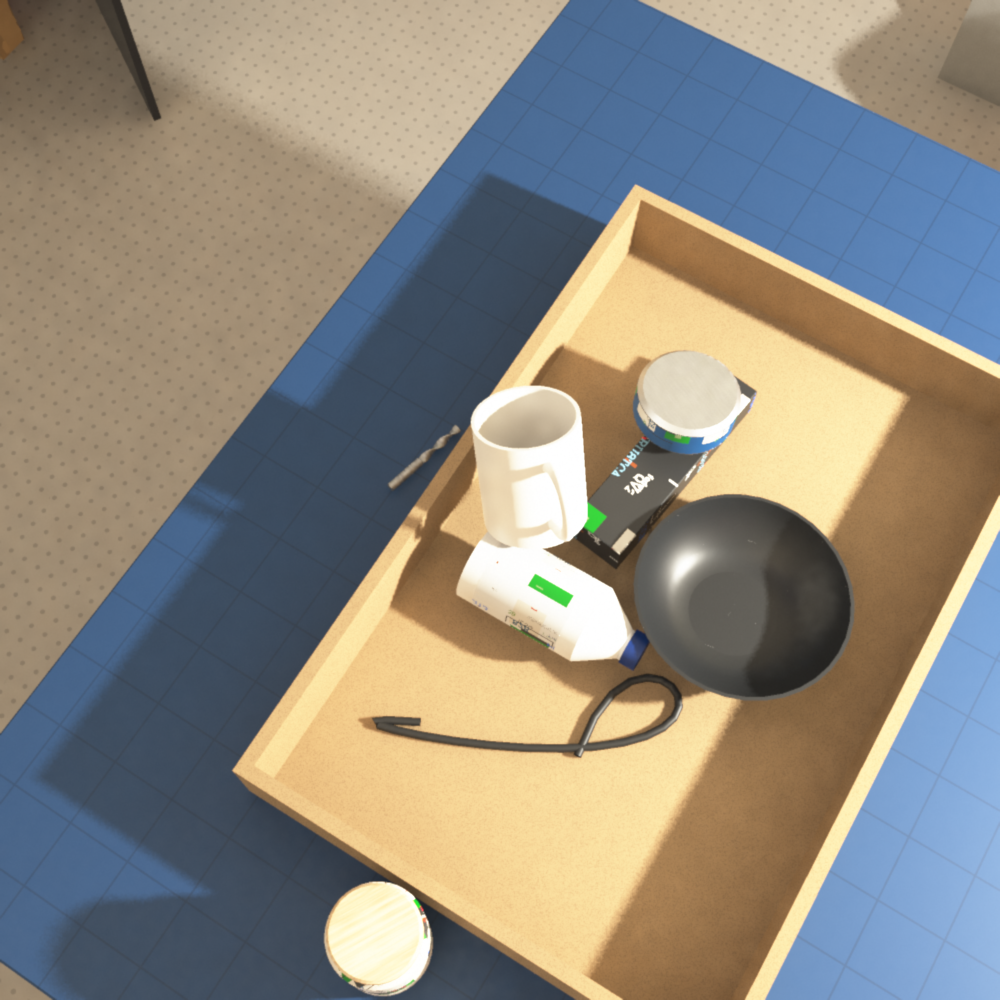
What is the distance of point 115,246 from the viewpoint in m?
2.31

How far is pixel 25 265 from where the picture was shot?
2297 millimetres

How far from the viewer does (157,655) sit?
109.0 centimetres

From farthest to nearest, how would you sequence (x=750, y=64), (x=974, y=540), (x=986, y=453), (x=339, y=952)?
(x=750, y=64)
(x=986, y=453)
(x=974, y=540)
(x=339, y=952)

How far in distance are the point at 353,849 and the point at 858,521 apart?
1.628 ft

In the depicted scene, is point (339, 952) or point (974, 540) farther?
point (974, 540)

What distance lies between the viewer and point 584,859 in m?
1.03

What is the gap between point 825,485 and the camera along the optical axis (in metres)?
1.15

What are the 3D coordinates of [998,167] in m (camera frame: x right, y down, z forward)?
(0.879, -0.587, 2.386)

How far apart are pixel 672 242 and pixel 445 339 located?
0.22m

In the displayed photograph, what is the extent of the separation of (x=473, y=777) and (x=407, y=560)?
0.18 metres

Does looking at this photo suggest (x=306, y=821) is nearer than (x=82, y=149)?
Yes

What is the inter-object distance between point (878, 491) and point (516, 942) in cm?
48.8

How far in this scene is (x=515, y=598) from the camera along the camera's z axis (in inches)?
41.15

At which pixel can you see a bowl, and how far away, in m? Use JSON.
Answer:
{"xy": [744, 597], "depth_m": 1.102}

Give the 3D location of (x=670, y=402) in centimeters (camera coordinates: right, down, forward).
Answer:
(13.7, -7.9, 108.9)

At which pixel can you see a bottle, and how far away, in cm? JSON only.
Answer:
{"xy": [550, 603], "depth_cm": 103.8}

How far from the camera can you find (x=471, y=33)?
8.195 ft

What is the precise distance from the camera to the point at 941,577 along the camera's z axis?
1.12 meters
